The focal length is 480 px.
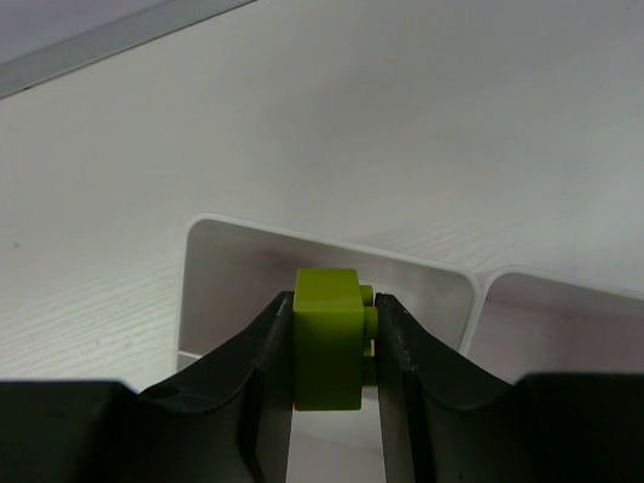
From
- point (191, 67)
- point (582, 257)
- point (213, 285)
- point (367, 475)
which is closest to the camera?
point (213, 285)

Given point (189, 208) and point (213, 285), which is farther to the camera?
point (189, 208)

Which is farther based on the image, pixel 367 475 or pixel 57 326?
pixel 57 326

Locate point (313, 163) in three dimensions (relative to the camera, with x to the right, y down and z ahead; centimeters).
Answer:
(-0.5, -4.7, 28.9)

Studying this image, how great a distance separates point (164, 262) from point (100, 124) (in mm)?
96

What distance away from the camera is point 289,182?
11.34 inches

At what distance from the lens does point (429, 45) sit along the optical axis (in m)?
0.295

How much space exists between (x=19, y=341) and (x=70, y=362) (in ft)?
0.109

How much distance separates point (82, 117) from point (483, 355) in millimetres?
280

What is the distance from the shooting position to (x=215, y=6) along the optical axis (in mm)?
307

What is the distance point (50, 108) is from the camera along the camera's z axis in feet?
0.976

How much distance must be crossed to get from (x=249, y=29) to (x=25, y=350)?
23.6cm

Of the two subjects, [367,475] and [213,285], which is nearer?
[213,285]

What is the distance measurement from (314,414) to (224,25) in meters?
0.243

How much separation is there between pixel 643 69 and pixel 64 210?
1.208ft

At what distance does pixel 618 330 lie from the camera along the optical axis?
10.50 inches

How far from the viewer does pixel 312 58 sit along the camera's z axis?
0.972 feet

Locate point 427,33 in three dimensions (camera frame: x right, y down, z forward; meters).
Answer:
(0.066, -0.131, 0.296)

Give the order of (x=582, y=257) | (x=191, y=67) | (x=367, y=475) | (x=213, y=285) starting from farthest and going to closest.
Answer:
1. (x=191, y=67)
2. (x=582, y=257)
3. (x=367, y=475)
4. (x=213, y=285)

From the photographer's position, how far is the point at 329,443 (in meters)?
0.262

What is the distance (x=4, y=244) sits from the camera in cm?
28.9

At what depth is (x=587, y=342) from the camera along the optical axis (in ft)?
0.871

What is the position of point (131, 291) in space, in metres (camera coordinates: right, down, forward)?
(-0.113, 0.030, 0.284)
